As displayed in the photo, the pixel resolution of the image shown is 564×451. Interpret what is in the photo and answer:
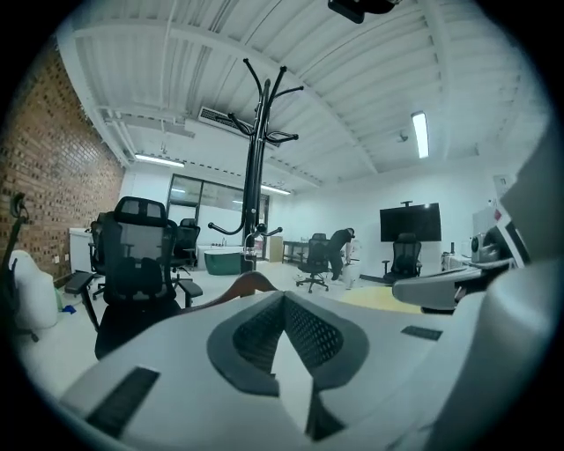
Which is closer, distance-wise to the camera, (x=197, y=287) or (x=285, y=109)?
(x=197, y=287)

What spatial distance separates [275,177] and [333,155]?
1913mm

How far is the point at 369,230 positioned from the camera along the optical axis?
3043 mm

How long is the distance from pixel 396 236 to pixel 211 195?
16.673 feet

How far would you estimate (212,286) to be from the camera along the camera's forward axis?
223.4 cm

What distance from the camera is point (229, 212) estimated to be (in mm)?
4239

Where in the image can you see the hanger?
(248,283)

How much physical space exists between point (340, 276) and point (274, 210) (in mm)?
3254

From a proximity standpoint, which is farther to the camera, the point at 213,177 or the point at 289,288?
the point at 213,177

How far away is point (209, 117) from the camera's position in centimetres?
152.0

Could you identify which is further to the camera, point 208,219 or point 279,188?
point 279,188

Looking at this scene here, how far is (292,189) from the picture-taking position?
5.082 meters

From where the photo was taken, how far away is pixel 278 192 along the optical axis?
456.4 centimetres

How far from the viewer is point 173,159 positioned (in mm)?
2901

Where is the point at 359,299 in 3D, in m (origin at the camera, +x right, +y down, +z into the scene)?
(0.438, 0.428, 0.626)

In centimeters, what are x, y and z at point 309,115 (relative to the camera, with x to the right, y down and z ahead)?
(49.9, -188.7, 191.6)

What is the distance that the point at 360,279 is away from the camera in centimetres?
288.3

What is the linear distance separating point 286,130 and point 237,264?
3189 mm
